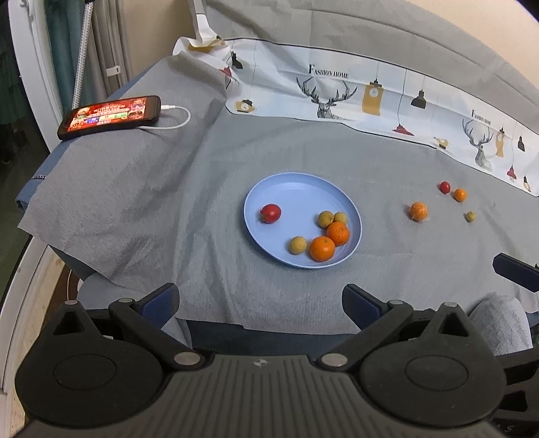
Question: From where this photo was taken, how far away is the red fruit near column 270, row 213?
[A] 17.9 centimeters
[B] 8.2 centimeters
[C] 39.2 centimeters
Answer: C

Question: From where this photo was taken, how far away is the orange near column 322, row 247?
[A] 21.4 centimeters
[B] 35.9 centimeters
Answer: B

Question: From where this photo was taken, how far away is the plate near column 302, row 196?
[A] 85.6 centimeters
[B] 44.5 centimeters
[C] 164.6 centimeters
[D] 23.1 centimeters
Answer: B

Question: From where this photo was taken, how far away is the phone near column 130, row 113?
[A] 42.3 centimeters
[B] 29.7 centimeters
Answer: B

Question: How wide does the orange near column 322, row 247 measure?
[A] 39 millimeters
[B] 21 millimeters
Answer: A

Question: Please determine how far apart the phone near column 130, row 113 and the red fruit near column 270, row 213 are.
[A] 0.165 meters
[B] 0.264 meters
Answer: B

